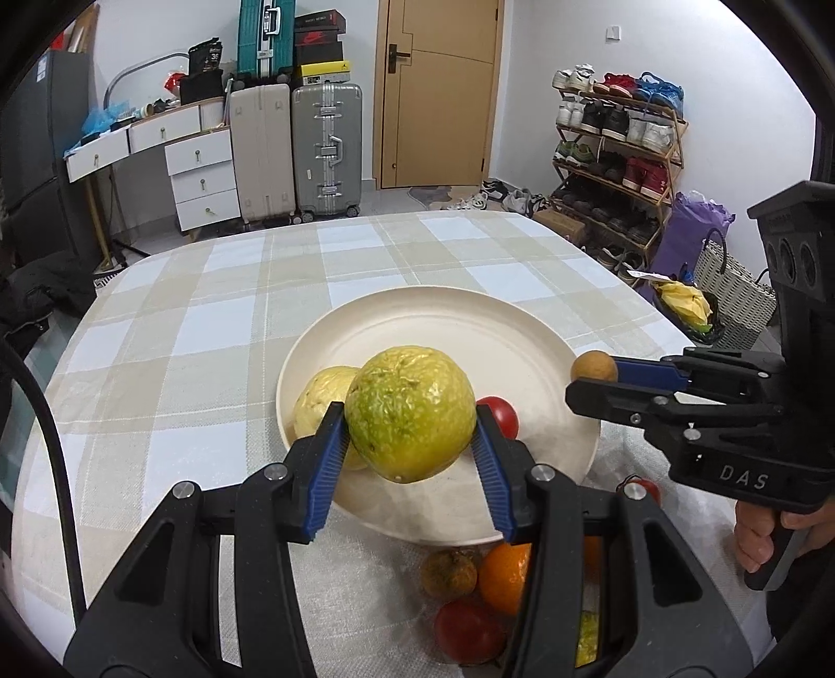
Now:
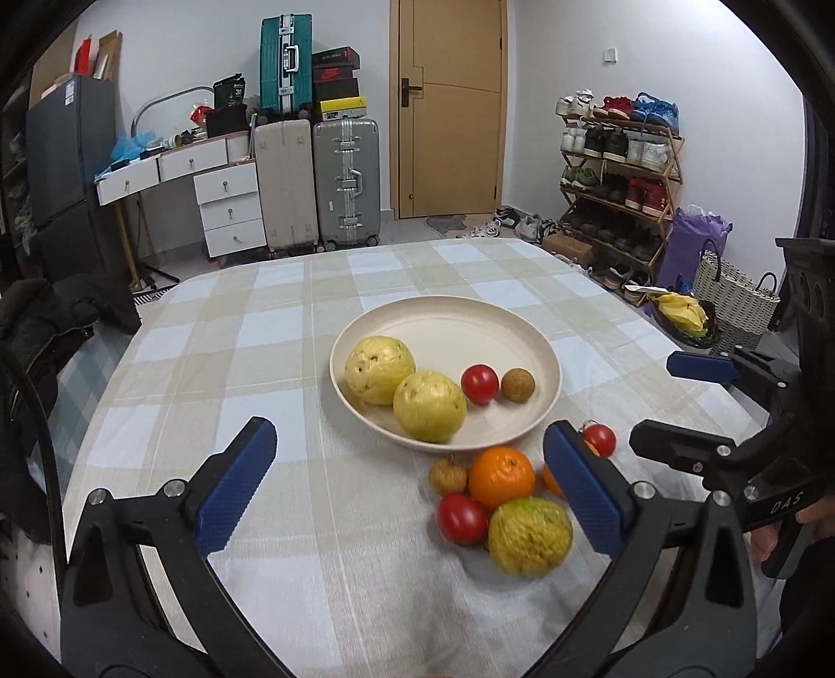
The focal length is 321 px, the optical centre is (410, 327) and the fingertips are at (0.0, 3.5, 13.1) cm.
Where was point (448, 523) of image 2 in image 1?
[452, 640]
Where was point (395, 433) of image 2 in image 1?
[369, 520]
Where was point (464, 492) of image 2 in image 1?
[473, 595]
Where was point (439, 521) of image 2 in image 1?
[439, 634]
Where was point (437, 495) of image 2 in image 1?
[436, 600]
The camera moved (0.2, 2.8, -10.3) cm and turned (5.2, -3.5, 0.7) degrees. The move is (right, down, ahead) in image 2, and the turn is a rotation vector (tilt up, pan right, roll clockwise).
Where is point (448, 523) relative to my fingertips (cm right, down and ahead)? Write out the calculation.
Match in image 1: (452, 640)
Lens distortion: too large to triangulate
Estimated depth: about 18.5 cm
Right of the camera: about 2.6 cm
Down from the camera: about 13.2 cm
From the fingertips = (right, down, depth) - fingertips = (2.6, 13.2, 18.5) - (0.0, 3.5, 13.1) = (2.6, 9.7, 5.4) cm
Would closing now pinch that exact spot? no
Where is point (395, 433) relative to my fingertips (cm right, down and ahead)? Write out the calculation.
Match in image 1: (369, 520)
Lens distortion: too large to triangulate
Estimated depth: about 26.7 cm
Right of the camera: about -1.3 cm
Down from the camera: about 9.2 cm
From the fingertips = (right, down, depth) - fingertips = (-1.3, 9.2, 26.7) - (0.0, 3.5, 13.1) = (-1.3, 5.7, 13.6) cm
Would closing now pinch that exact spot? no
